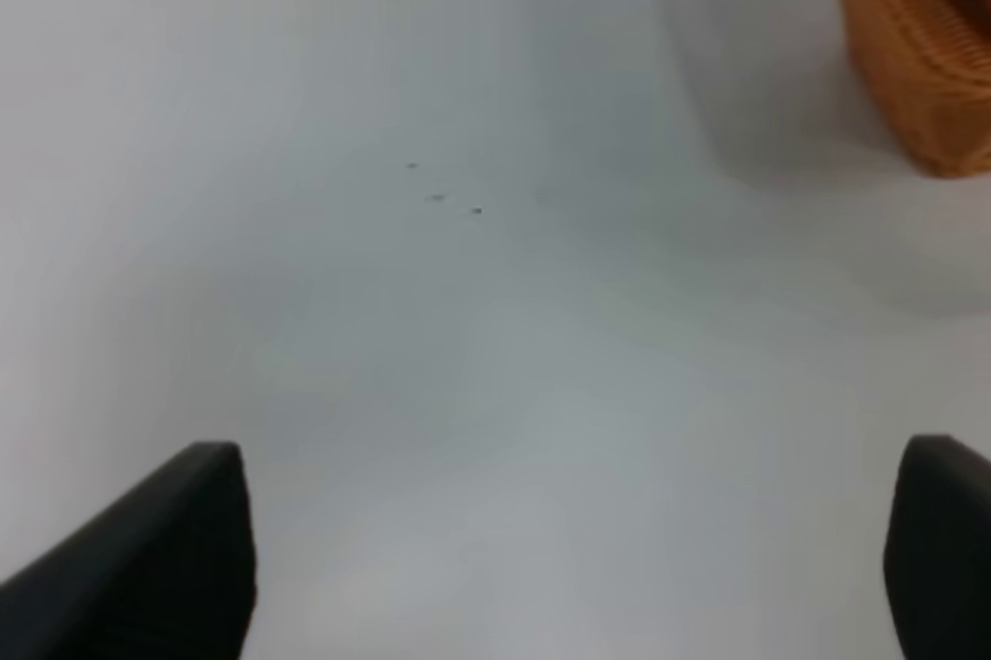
In the direction the gripper is pointing, how far off is the basket at <911, 42>?
a. 0.15 metres
b. 1.48 metres
c. 0.32 metres
d. 0.68 metres
c. 0.32 metres
Lateral offset, tool tip to the basket at <911, 42>?
a. left 0.15 metres
b. right 0.15 metres
b. right 0.15 metres
